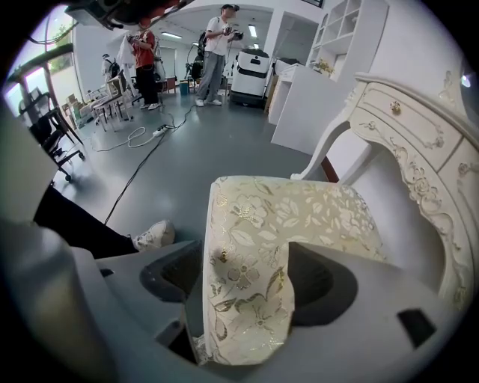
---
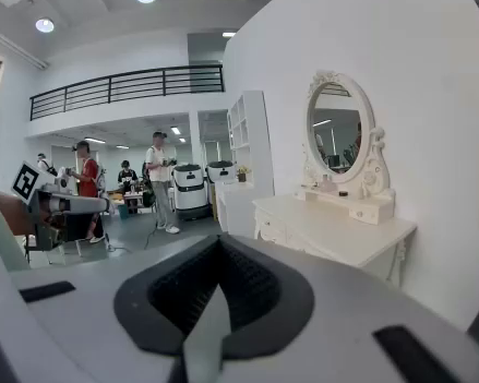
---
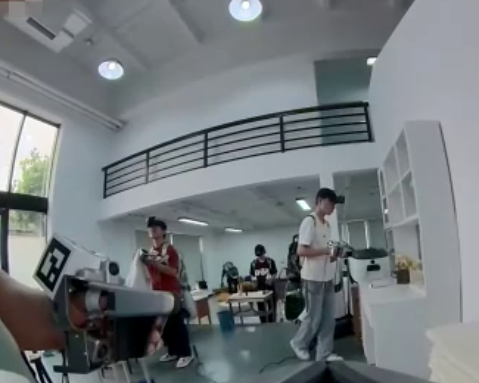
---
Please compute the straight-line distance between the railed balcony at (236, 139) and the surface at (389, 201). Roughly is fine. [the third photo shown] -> 3431 mm
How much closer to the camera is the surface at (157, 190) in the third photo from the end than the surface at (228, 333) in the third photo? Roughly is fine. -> 2497 mm
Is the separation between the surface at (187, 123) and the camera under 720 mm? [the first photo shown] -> no
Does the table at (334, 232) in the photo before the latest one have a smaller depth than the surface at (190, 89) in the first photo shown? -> yes
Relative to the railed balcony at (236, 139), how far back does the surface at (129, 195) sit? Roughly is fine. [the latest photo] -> 776 mm
